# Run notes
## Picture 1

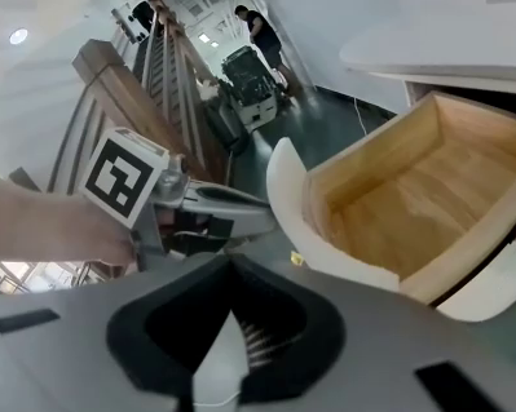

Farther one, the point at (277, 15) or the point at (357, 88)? the point at (277, 15)
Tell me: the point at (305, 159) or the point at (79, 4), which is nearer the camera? the point at (305, 159)
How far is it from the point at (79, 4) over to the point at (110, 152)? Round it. about 6.9 m
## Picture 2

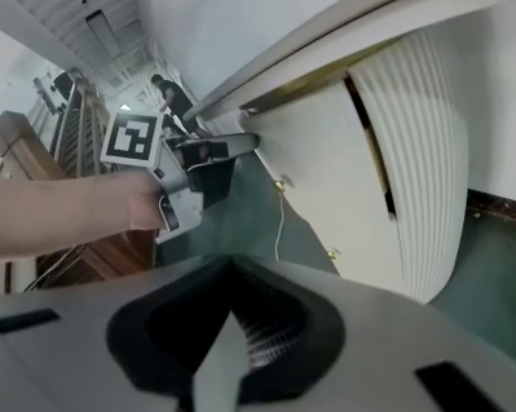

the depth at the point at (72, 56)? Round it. about 1.4 m
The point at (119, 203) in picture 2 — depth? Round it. about 0.2 m
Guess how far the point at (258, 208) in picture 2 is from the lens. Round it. about 1.4 m
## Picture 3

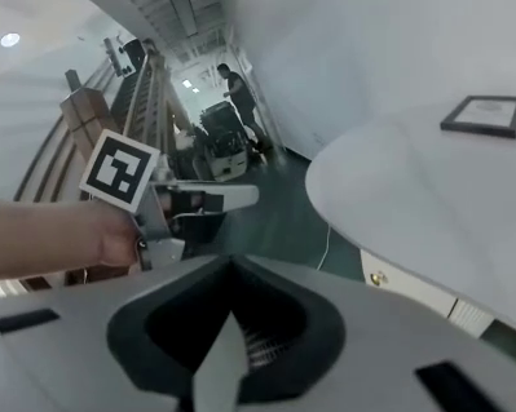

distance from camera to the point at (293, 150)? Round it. about 2.6 m
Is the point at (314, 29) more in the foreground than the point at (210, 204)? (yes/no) no
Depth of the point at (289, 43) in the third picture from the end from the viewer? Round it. about 2.1 m
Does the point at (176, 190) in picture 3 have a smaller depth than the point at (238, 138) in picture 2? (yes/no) yes
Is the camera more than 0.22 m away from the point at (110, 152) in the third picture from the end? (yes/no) no
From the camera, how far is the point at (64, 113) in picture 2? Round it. about 1.0 m
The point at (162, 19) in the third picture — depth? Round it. about 1.7 m
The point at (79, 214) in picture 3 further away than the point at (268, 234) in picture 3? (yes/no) no
